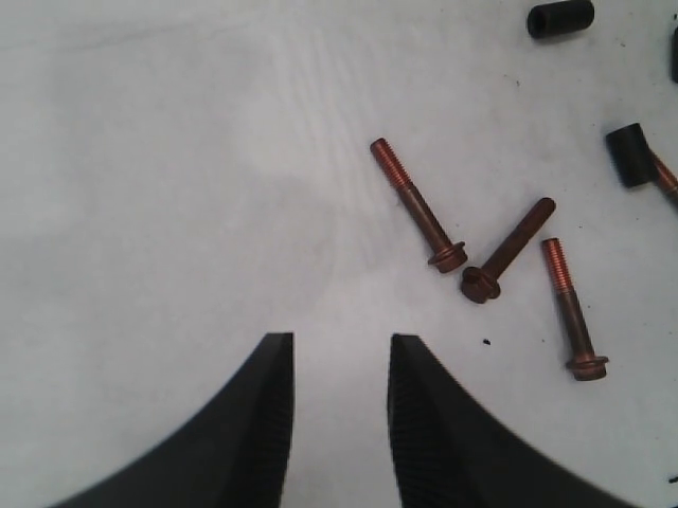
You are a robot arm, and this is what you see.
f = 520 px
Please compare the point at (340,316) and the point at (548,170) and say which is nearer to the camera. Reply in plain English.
The closer one is the point at (340,316).

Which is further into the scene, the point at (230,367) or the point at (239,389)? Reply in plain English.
I think the point at (230,367).

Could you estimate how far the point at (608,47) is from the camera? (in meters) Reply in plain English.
0.316 metres, roughly.

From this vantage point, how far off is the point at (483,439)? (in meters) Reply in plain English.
The point at (483,439) sits about 0.076 metres away.

